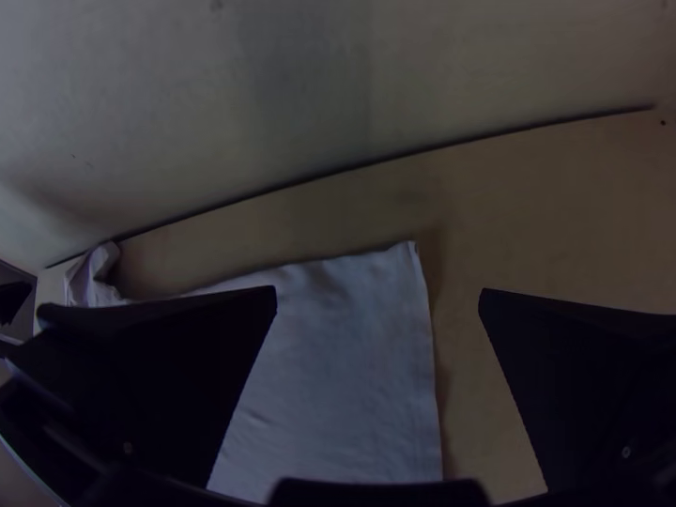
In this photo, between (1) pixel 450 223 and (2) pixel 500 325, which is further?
(1) pixel 450 223

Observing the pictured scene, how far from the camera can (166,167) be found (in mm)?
295

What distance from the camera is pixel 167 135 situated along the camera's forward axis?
0.25 metres

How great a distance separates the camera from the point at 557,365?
0.06 metres

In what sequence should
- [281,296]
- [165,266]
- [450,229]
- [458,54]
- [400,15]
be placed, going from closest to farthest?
[400,15] → [458,54] → [450,229] → [281,296] → [165,266]

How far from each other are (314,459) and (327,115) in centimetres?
28.0

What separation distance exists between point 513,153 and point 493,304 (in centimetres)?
20.2

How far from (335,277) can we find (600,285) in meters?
0.21

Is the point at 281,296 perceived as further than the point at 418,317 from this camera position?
Yes

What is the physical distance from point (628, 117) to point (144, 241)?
22.94 inches

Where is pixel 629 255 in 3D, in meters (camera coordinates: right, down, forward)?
(0.224, 0.011, 0.176)

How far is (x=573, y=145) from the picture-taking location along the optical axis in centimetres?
21.6

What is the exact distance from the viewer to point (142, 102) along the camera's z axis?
21.2 centimetres

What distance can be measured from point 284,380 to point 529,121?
31.6cm

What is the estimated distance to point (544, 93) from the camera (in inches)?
8.25

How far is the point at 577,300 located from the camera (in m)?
0.19

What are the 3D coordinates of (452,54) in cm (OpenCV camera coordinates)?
(7.8, -13.9, 18.6)

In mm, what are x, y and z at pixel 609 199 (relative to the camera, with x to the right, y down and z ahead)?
(221, -38, 193)

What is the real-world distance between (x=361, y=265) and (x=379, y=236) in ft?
0.09

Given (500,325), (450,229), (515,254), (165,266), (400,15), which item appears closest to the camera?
(500,325)

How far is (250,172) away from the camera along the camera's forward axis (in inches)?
12.24

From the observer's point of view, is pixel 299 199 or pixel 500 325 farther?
pixel 299 199

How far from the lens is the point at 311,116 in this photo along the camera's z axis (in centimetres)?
24.5
